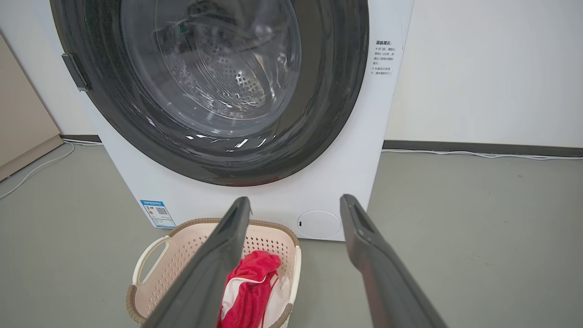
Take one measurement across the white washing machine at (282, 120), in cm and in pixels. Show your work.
Actual size ≈ 60.9 cm
Endpoints: (92, 120), (387, 120)
Apparent size = 387 - 92 = 295 px
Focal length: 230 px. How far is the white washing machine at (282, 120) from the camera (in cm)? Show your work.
Depth = focal length · actual size / apparent size = 230 · 60.9 / 295 = 47.5 cm
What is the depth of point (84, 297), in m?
0.554
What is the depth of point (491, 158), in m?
0.948
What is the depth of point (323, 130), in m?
0.426
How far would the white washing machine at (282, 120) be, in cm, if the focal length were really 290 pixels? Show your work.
Depth = focal length · actual size / apparent size = 290 · 60.9 / 295 = 59.9 cm
